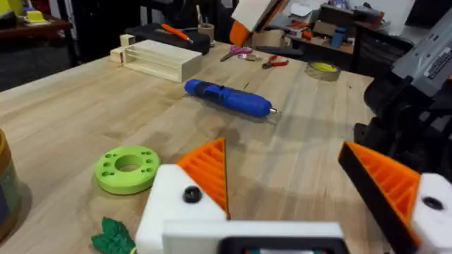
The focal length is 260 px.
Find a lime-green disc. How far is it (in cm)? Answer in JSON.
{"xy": [126, 166], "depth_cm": 38.7}
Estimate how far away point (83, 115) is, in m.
0.492
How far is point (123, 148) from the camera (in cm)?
39.3
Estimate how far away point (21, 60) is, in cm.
271.4
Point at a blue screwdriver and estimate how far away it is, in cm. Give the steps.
Location: (245, 102)
Opposite edges: (185, 85), (278, 112)
Size in pixels = √((278 − 185)² + (112 − 85)²) = 97 px
True size ≈ 22.0 cm
Depth = focal length × true size / size in pixels = 260 × 22.0 / 97 = 59.0 cm
